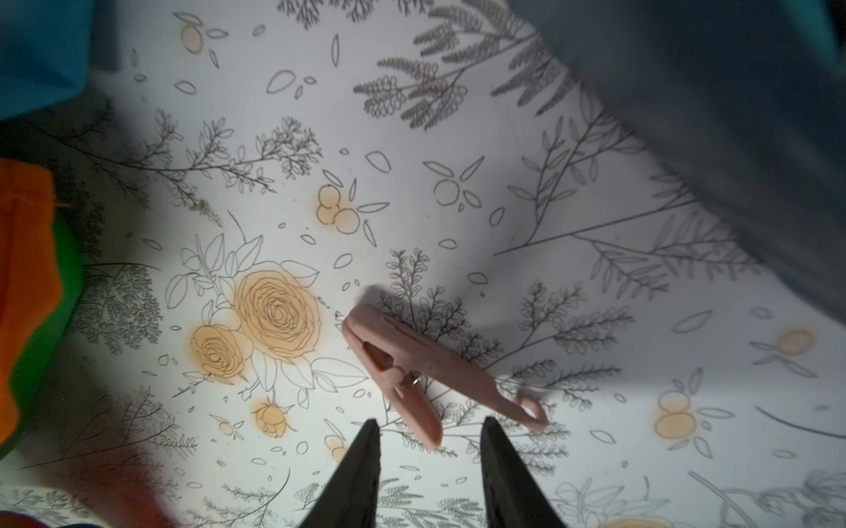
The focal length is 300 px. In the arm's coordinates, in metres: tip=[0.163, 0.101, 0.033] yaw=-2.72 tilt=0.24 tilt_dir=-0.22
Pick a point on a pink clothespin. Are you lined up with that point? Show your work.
Pink clothespin: pixel (412, 361)
Going straight down, the gripper lands at: (440, 382)
Gap right in the picture ≈ -0.009 m
Gap up in the picture ≈ 0.017 m
Picture right, in the arm's axes = (cos(yaw), sin(yaw)) = (cos(-2.72), sin(-2.72)) = (-0.912, -0.409)
Picture up, in the arm's axes = (-sin(yaw), cos(yaw)) = (0.409, -0.912)
Move = gap right × picture right + gap up × picture up = -0.009 × (-0.912, -0.409) + 0.017 × (0.409, -0.912) = (0.015, -0.012) m
Target = tip + move = (0.163, 0.101) + (0.015, -0.012) = (0.178, 0.089) m
Distance to move = √(0.015² + (-0.012)²) = 0.019 m
Lined up (within 0.02 m)? 0.019 < 0.02, so yes
